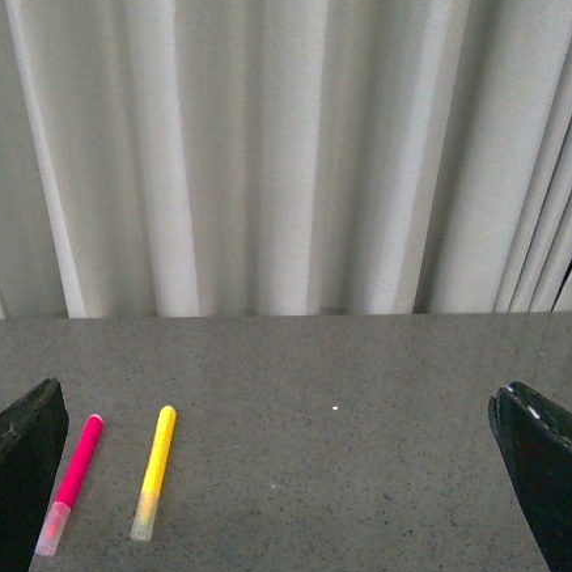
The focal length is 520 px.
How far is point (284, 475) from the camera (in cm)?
43.6
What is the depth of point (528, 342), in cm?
59.5
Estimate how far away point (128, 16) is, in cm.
51.6
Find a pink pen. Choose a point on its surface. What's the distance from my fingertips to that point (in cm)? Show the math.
Where the fingertips would meet: pixel (269, 397), depth ≈ 10.0 cm
Pink pen: pixel (73, 482), depth ≈ 42.1 cm
Ahead = object depth - fingertip depth = 42.1 - 10.0 = 32.1 cm
Right of the fingertips ≈ -13.3 cm
Down from the fingertips ≈ 14.2 cm
Straight-line distance = √(ahead² + right² + down²) = √(32.1² + (-13.3)² + 14.2²) = 37.5 cm
